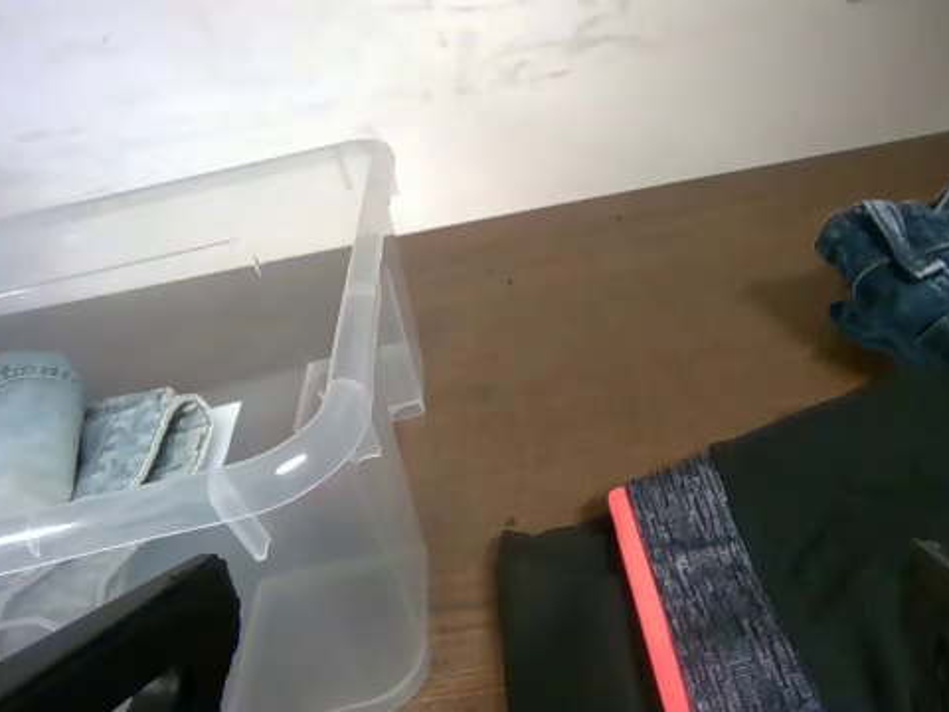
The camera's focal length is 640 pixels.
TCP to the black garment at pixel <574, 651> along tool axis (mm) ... 95
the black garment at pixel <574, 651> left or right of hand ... right
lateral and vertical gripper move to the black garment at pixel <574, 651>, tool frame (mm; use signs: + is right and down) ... [12, 124]
